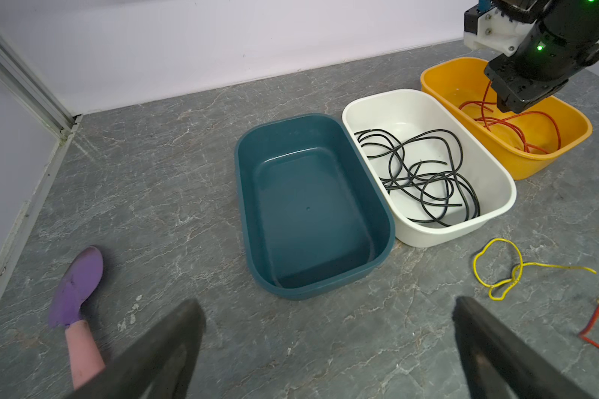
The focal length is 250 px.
Which side of the frame, left or right, holds the white bin seen at <404, 112>?
=> right
In a vertically flipped version of this photo, is the white bin seen at <404, 112> on the right or left?
=> right
